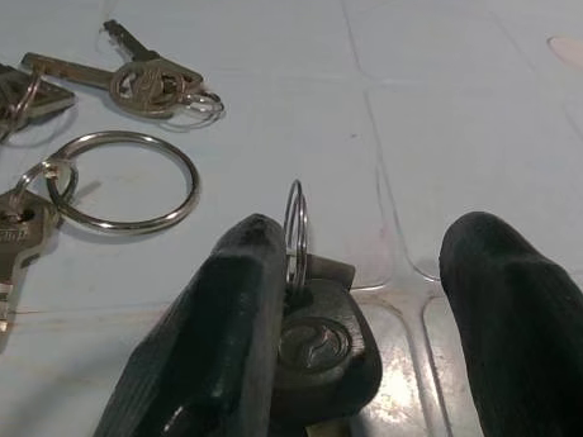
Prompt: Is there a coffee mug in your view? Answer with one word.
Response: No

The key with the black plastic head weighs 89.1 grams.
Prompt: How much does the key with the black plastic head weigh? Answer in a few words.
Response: 89.1 grams

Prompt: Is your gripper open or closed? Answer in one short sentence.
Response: Your gripper is open.

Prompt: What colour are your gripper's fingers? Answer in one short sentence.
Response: The gripper's fingers are black.

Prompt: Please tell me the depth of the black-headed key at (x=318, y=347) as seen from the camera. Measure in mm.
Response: 110 mm or so.

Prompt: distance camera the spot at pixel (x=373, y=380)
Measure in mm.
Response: 108 mm.

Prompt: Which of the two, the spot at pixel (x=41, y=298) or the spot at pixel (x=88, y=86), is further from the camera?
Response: My answer is the spot at pixel (x=88, y=86).

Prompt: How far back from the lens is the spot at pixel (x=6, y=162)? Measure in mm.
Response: 148 mm from the camera.

